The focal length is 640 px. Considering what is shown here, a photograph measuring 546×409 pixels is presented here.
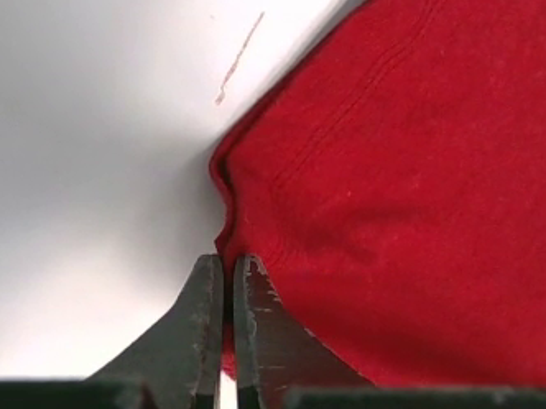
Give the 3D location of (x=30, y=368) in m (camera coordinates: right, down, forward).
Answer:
(-0.060, 0.041, 0.155)

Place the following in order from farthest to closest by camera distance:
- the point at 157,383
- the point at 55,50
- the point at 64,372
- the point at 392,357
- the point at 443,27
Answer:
the point at 392,357 → the point at 443,27 → the point at 64,372 → the point at 55,50 → the point at 157,383

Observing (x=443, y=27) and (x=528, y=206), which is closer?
(x=443, y=27)

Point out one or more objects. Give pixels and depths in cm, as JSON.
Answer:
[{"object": "red cloth", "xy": [494, 160], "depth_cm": 22.5}]

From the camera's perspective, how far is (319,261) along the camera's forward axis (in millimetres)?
188

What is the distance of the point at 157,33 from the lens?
14.4 cm

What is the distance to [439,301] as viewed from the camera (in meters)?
0.231

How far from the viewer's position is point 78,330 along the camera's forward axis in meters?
0.159

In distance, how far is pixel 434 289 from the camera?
0.227 metres

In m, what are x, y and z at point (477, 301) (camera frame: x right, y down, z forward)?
(0.077, 0.036, 0.245)

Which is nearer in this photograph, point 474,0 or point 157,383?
point 157,383

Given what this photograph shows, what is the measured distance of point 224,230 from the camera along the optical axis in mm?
166

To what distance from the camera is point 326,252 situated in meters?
0.188

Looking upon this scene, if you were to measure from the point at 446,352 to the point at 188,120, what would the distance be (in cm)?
14.4

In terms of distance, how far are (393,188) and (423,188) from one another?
14mm

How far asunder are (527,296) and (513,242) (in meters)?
0.030

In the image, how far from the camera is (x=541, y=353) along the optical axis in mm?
283

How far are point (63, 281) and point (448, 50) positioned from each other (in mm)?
129
